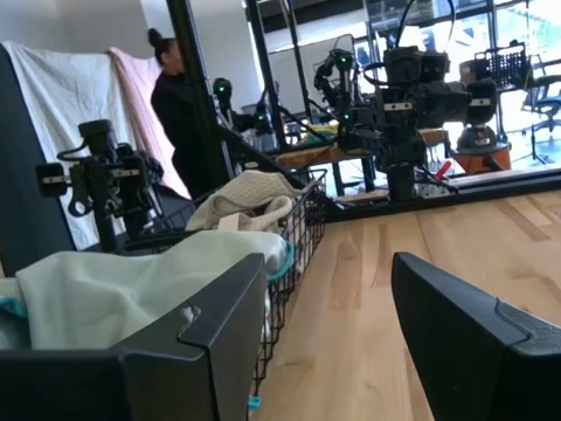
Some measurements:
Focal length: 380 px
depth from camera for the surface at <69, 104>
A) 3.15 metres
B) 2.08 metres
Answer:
A
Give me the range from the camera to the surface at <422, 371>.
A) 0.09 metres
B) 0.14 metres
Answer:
A
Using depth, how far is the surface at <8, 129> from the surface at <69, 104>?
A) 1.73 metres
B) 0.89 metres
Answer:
B
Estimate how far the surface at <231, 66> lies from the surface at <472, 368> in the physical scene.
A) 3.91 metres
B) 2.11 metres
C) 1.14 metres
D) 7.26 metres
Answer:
A
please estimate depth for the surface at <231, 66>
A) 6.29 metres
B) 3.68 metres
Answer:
B
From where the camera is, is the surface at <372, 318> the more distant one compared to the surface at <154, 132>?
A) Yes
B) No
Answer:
B
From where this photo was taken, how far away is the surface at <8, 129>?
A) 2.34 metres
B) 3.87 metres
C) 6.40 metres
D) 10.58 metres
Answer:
A
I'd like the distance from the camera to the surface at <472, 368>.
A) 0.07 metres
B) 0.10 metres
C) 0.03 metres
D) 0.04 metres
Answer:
A
